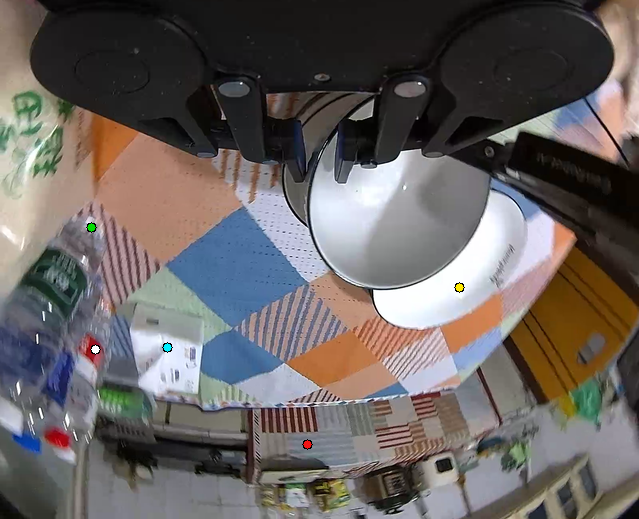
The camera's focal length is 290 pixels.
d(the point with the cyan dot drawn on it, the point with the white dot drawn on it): 9.8 centimeters
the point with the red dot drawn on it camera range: 106.4 centimeters
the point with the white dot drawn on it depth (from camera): 26.5 centimeters
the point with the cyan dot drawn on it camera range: 30.6 centimeters
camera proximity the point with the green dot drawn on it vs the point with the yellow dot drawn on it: the point with the green dot drawn on it
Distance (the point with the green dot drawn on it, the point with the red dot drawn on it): 121.7 centimeters
